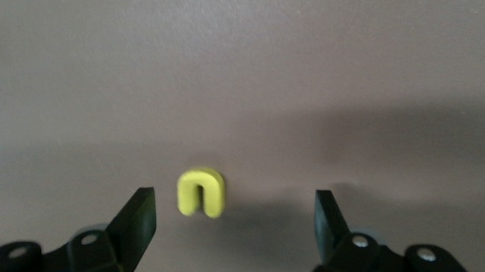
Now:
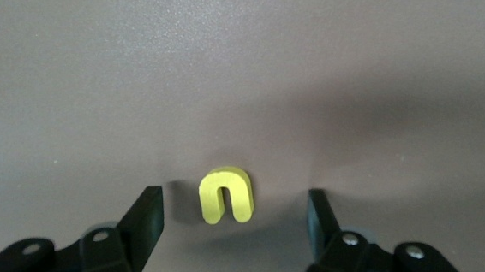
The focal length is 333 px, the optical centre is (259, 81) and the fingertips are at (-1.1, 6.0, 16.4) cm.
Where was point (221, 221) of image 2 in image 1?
[195, 214]
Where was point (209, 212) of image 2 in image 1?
[184, 205]
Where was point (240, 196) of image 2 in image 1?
[212, 195]
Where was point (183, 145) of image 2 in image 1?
[171, 144]
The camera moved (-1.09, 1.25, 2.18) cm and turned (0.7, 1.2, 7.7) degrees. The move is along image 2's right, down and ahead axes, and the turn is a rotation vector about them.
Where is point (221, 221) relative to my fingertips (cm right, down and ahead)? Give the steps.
Same point in image 1: (195, 214)
Lens distortion: small
With the camera's turn undone = (195, 214) rotated by (-0.7, -1.2, -7.7) degrees = (206, 227)
Parallax in x = 206 - 221 = -15 px
Pixels from centre = 206 - 259 = -53 px
Depth = (focal length * move right - pixels from centre * move ahead) / parallax = (333 * (-1.09) - (-53) * 2.18) / (-15) = (-362.97 - (-115.54)) / (-15) = -247.43 / (-15) = 16.5 cm
Right of the camera = (x - centre x) * depth / focal length = (221 - 259) * 16.5 / 333 = -1.9 cm
Down from the camera = (y - centre y) * depth / focal length = (221 - 81) * 16.5 / 333 = 6.9 cm
Offset = (right, down, depth) - fingertips = (-1.9, 6.9, 16.5) - (-1.1, 6.0, 16.4) = (-0.8, 0.9, 0.1) cm
Between the fingers? maybe
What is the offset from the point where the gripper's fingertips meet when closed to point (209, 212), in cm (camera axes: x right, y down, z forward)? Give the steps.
Same point in image 1: (184, 205)
Lens distortion: small
With the camera's turn undone = (184, 205) rotated by (-0.7, -1.2, -7.7) degrees = (194, 220)
Parallax in x = 194 - 209 = -15 px
Pixels from centre = 194 - 259 = -65 px
Depth = (focal length * move right - pixels from centre * move ahead) / parallax = (333 * (-1.09) - (-65) * 2.18) / (-15) = (-362.97 - (-141.7)) / (-15) = -221.27 / (-15) = 14.8 cm
Right of the camera = (x - centre x) * depth / focal length = (209 - 259) * 14.8 / 333 = -2.2 cm
Down from the camera = (y - centre y) * depth / focal length = (212 - 81) * 14.8 / 333 = 5.8 cm
Offset = (right, down, depth) - fingertips = (-2.2, 5.8, 14.8) - (-1.1, 6.0, 16.4) = (-1.1, -0.2, -1.6) cm
Between the fingers? yes
